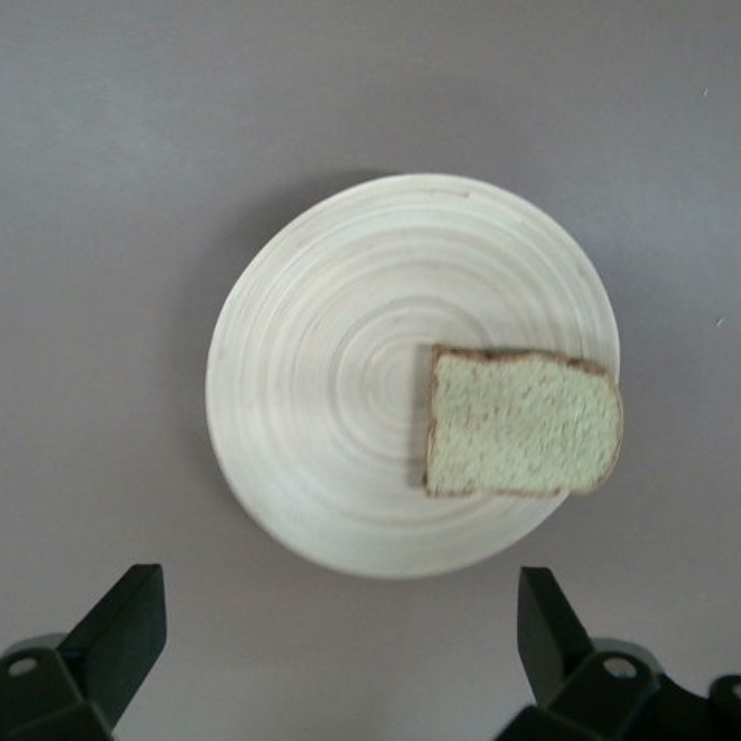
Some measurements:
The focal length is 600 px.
(1) Toward which side of the frame must the plate located at <407, 263> be moved to get to the bread slice? Say left or right.
Solution: Right
(2) Is the bread slice too big across to fit between gripper fingers set to 7 cm?
Solution: Yes
(3) Which way in the image, up or down, should the robot move the bread slice to put it at the plate located at <407, 263>?
Solution: Up
